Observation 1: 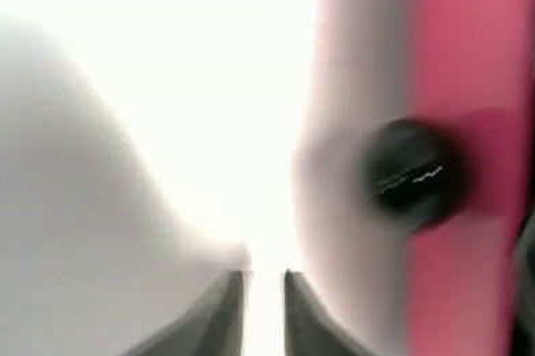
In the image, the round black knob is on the right.
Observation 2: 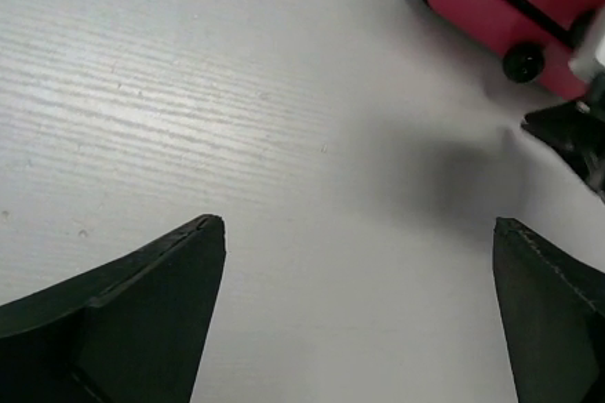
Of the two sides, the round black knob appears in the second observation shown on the right.
